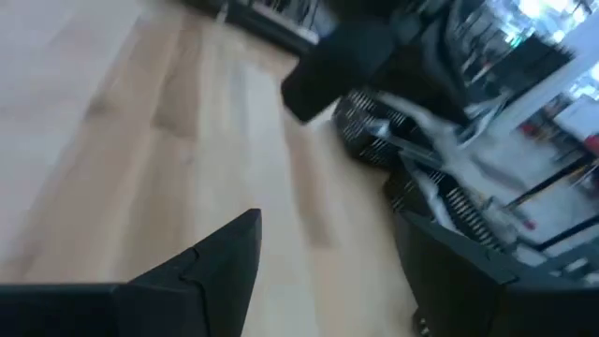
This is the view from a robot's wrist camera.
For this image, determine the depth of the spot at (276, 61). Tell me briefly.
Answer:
It's about 46.2 centimetres away.
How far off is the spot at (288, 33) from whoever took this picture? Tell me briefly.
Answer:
About 52.6 centimetres from the camera.
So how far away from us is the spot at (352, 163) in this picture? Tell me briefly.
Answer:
About 37.8 centimetres.
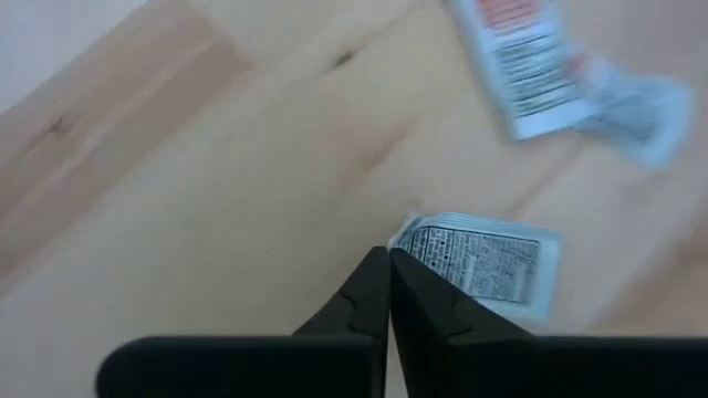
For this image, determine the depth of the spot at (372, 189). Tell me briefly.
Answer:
It's about 11.5 centimetres away.
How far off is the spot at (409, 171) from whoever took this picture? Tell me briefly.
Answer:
About 11.7 centimetres from the camera.
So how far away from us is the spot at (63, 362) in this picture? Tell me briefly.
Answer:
About 10.5 centimetres.
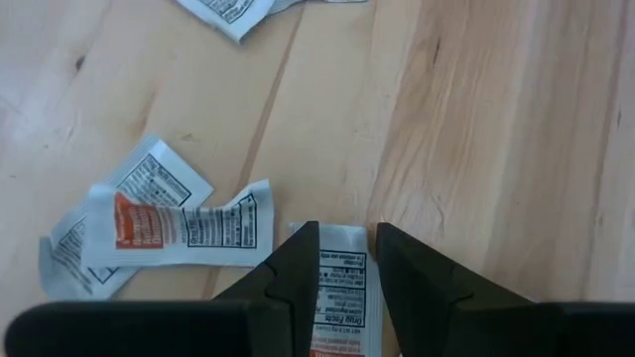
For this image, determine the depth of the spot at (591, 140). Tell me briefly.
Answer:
It's about 11.6 centimetres away.
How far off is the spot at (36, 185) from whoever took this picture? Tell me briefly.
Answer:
About 11.4 centimetres from the camera.
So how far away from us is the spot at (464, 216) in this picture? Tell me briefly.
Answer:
About 11.2 centimetres.
